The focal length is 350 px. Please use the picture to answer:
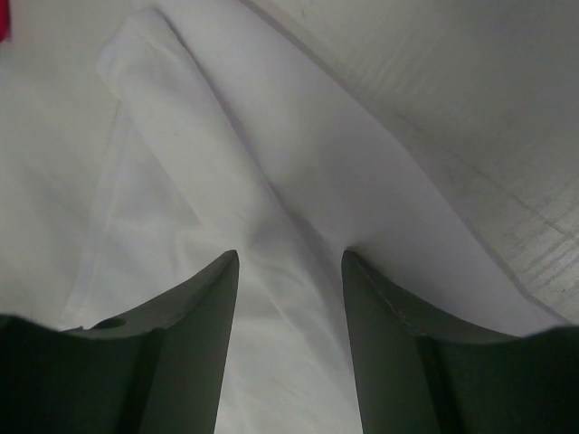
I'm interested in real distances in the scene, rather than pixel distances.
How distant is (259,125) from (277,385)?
14.5 centimetres

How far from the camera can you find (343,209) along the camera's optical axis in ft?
0.51

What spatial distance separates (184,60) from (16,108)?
18.4cm

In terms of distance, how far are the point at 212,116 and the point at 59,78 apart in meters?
0.14

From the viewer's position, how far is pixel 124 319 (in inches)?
3.00

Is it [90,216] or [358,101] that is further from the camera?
[90,216]

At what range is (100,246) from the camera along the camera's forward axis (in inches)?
10.10

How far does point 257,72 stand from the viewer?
157 mm

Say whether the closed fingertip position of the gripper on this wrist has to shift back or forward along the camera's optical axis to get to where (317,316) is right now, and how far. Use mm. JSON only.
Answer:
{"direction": "forward", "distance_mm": 26}

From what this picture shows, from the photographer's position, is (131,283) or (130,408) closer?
(130,408)

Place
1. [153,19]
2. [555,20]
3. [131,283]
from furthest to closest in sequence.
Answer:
[131,283]
[153,19]
[555,20]

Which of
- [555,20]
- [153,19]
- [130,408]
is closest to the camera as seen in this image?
[130,408]

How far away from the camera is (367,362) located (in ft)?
0.33

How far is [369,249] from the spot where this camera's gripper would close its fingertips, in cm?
3.6

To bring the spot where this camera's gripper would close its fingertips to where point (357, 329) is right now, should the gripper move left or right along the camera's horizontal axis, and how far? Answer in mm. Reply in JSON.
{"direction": "right", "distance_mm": 23}

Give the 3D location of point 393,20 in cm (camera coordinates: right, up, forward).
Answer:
(3.7, 7.2, 12.5)

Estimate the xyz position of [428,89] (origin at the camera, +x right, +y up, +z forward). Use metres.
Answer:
(0.049, 0.047, 0.126)

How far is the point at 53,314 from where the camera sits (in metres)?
0.33

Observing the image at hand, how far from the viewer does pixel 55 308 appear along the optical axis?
1.065ft

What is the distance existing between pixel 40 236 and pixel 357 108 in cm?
29.7

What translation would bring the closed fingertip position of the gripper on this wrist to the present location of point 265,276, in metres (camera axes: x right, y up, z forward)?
(-0.012, -0.011, 0.035)

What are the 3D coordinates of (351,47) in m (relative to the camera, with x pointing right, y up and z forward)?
(0.023, 0.067, 0.135)

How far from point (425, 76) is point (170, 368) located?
12.2cm

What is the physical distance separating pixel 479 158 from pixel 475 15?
47 millimetres

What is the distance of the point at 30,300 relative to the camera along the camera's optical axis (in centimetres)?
35.1

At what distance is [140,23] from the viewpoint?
17.7cm
